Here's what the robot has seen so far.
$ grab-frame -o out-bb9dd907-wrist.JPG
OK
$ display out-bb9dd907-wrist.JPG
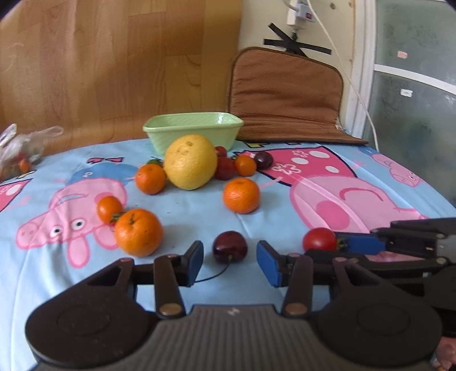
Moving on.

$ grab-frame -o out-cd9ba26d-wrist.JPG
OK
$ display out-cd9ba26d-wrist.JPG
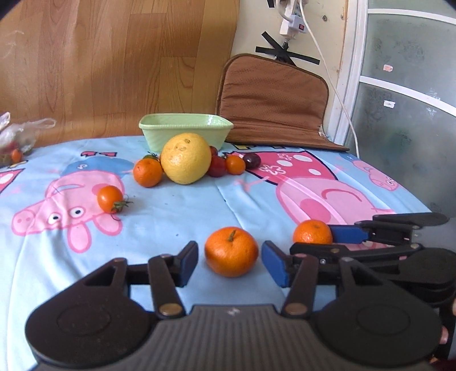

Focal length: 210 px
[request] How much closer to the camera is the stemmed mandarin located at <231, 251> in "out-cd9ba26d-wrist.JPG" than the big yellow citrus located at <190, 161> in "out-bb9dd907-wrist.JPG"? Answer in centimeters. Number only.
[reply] 8.5
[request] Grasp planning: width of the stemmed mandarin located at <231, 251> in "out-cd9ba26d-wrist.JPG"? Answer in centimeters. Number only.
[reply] 3.8
